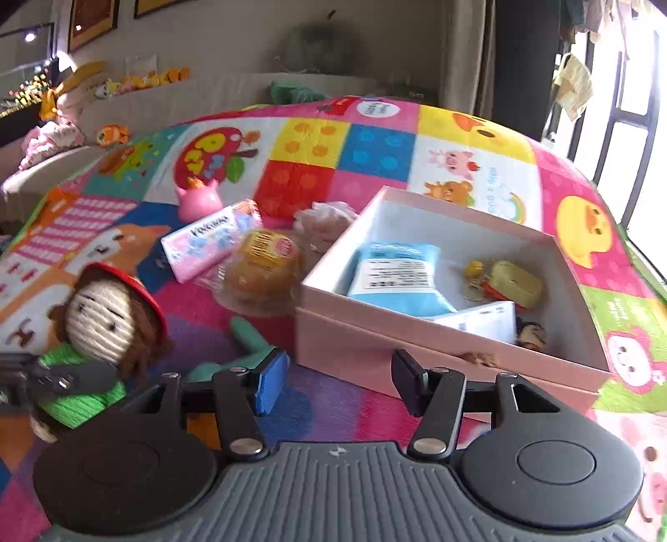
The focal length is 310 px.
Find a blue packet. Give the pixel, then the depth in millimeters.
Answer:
[396,275], 223 millimeters

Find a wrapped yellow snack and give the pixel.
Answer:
(263,267)

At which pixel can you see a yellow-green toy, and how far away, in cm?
(515, 284), 26.5 cm

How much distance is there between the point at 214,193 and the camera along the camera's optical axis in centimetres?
30.6

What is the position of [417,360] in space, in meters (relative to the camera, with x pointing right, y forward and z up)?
(0.044, 0.165, -0.043)

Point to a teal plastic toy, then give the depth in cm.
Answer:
(246, 346), 21.0 cm

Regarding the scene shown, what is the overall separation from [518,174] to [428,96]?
705 millimetres

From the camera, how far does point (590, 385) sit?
13.1 cm

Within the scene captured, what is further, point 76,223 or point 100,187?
point 100,187

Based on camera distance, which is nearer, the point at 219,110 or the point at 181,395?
the point at 181,395

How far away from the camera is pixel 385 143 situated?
417 millimetres

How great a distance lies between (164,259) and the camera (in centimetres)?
29.8

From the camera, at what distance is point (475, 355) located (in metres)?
0.152

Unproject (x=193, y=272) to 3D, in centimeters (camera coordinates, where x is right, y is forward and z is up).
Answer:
(-13.9, 27.7, 0.8)

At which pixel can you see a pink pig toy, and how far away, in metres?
(198,200), 0.292 metres

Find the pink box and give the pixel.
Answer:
[417,350]

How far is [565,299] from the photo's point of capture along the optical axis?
0.708 feet

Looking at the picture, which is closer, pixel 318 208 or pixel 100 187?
pixel 318 208

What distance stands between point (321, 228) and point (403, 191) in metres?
0.094

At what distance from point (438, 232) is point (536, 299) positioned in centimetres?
12.2

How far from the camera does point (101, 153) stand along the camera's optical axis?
3.677 feet

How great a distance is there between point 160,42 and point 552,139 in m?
3.781

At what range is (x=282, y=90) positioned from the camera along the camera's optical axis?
0.929 meters
